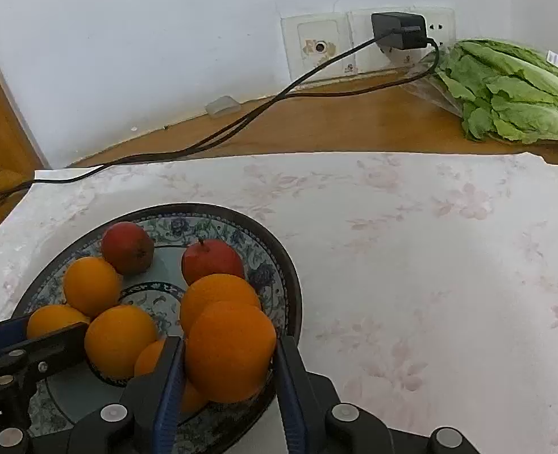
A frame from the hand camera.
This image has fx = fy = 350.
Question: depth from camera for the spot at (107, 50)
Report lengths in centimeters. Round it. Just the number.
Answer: 32

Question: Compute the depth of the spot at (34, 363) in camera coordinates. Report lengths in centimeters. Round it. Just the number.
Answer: 11

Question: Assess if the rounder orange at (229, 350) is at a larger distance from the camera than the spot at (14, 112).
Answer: Nope

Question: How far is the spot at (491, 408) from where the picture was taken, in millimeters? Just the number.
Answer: 117

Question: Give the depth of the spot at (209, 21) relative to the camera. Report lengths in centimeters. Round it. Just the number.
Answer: 34

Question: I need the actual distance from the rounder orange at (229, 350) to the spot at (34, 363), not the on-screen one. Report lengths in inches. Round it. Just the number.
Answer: 3

